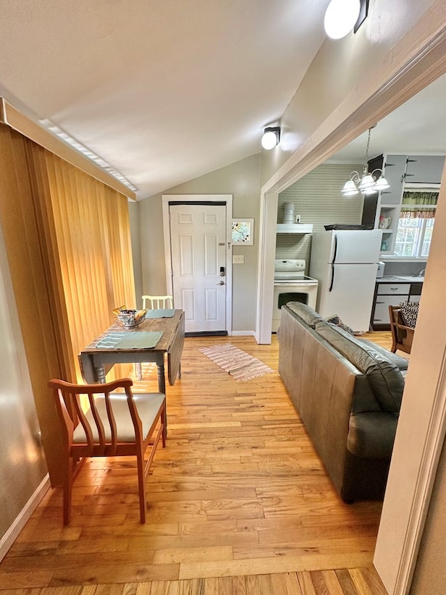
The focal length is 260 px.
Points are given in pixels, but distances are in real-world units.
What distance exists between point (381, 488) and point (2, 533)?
200 centimetres

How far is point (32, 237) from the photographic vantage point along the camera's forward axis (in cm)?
134

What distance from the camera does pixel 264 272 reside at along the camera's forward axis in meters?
3.61

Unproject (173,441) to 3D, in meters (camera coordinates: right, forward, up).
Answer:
(-0.38, 1.92, -1.10)

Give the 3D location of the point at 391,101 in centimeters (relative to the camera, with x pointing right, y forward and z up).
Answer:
(70, 108, 81)

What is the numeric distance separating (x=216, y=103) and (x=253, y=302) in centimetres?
272

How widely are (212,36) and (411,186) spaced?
4.14 meters

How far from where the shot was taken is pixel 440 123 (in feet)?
9.10

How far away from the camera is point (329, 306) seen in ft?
13.0

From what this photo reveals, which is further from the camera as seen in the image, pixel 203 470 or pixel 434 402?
pixel 203 470

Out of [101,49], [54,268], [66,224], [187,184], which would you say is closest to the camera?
[101,49]

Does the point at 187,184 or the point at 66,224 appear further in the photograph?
the point at 187,184

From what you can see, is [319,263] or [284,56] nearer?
[284,56]

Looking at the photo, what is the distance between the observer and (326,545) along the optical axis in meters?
1.27

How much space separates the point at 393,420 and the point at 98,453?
1583mm

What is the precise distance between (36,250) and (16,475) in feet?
3.91

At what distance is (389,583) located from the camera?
107cm

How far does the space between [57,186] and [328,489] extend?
2521 millimetres

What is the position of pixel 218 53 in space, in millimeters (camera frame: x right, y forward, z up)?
(-26, 1379, 1299)

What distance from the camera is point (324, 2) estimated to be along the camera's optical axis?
131cm

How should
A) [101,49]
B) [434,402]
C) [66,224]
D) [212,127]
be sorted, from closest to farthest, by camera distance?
1. [434,402]
2. [101,49]
3. [66,224]
4. [212,127]

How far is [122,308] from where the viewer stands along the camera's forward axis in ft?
7.88

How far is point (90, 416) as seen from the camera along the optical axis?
1514 millimetres
